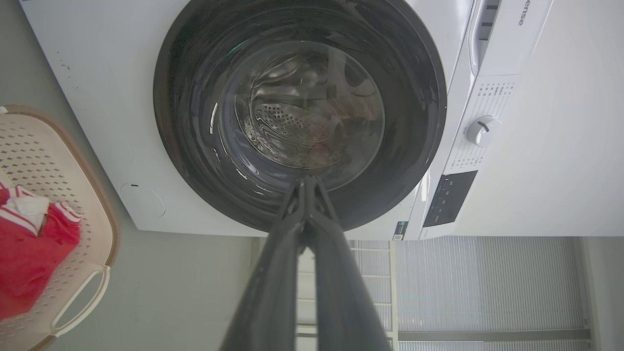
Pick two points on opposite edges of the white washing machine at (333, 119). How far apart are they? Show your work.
Actual size ≈ 83.1 cm
Opposite edges: (78, 119), (502, 119)
Apparent size = 502 − 78 = 424 px
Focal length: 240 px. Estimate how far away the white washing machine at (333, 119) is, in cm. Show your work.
Distance from the camera = focal length × actual size / apparent size = 240 × 83.1 / 424 = 47.0 cm
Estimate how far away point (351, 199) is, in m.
0.512
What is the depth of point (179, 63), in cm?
37.0
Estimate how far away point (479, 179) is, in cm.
57.8
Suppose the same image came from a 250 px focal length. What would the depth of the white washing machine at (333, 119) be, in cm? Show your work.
Distance from the camera = focal length × actual size / apparent size = 250 × 83.1 / 424 = 49.0 cm
